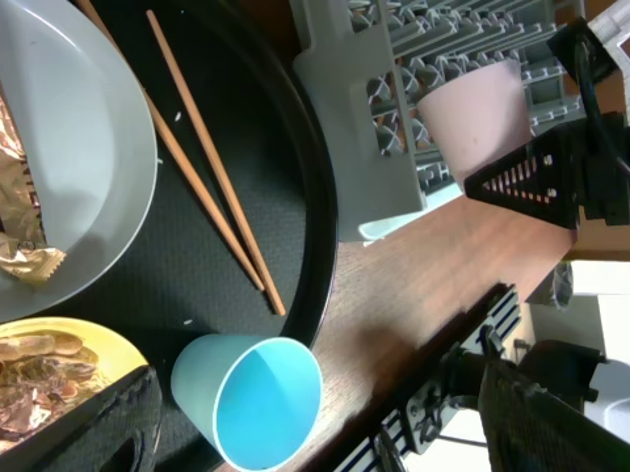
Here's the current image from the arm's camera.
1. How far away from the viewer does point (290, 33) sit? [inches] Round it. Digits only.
15
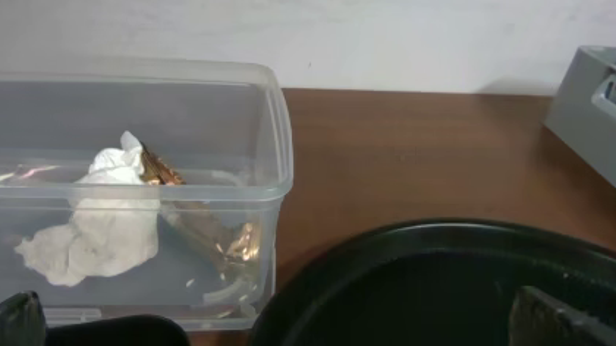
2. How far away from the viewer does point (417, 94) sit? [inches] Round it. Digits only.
26
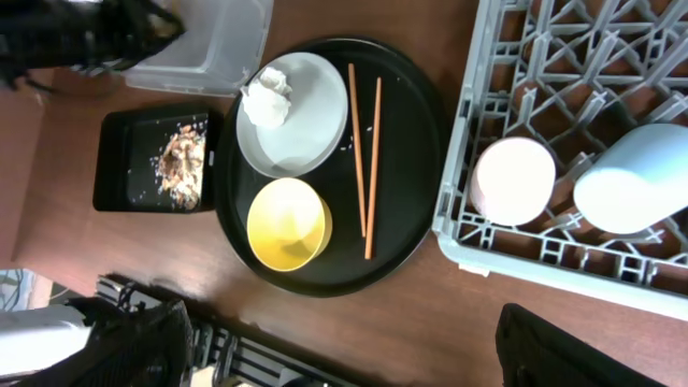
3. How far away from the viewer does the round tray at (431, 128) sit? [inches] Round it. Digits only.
17
